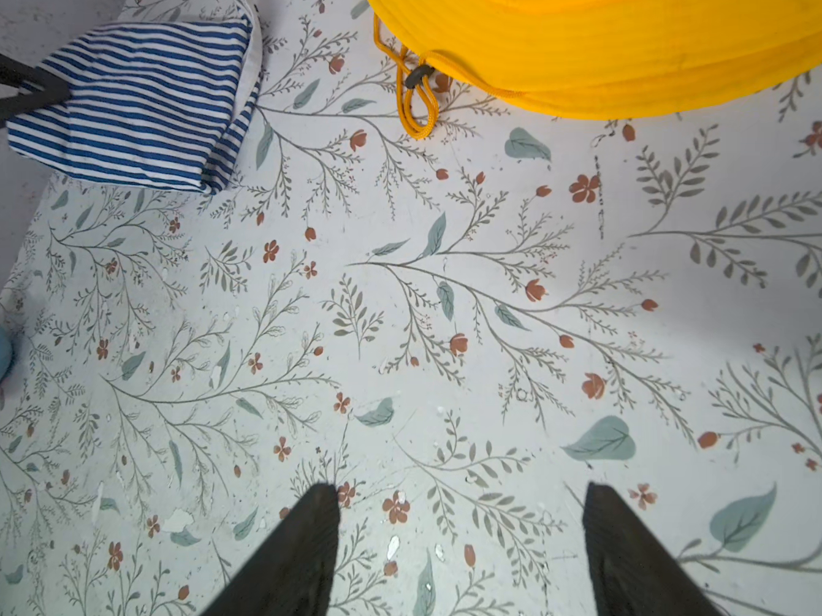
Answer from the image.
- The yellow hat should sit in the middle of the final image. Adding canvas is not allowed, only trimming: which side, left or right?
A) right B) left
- B
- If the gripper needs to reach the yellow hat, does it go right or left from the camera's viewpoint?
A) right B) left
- A
